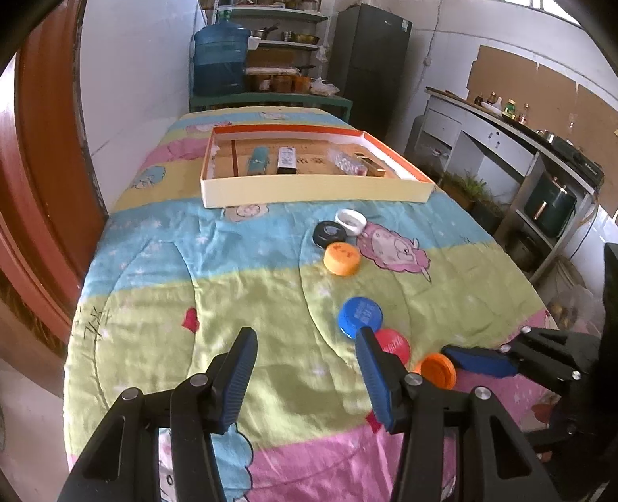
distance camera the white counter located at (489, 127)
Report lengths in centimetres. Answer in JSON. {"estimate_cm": 89.1}
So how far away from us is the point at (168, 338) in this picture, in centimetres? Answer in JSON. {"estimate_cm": 13.1}
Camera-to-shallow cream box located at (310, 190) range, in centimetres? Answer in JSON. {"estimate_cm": 26.0}
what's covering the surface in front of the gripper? it's a colorful cloth with wide blue, yellow-green and pink bands and cartoon animals on it.
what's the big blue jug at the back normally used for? holding drinking water
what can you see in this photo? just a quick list bottle caps, a shallow box with small items, a big water jug, a fridge, shelves, a stove, pots, plants, black gripper fingers
